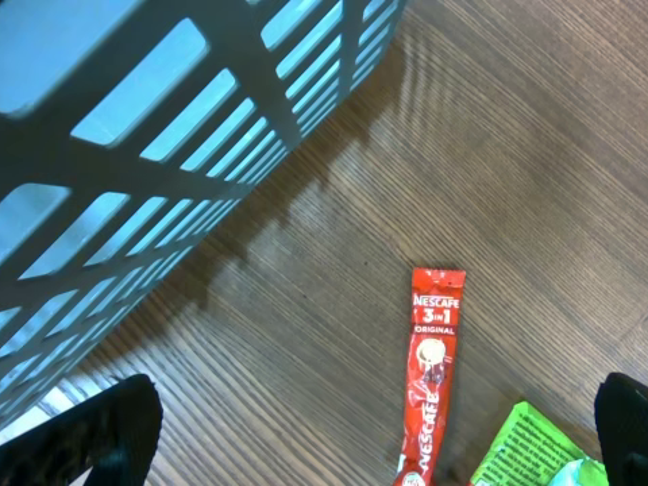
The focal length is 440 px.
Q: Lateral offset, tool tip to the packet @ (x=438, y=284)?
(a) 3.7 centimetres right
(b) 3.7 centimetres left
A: (a)
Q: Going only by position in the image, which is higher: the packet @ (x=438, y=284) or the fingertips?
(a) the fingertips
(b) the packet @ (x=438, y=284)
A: (b)
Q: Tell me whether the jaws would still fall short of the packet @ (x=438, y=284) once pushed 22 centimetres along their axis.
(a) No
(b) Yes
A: (a)
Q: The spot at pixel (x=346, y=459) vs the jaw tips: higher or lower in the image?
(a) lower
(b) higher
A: (a)
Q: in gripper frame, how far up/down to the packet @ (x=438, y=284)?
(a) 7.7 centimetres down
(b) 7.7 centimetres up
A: (a)
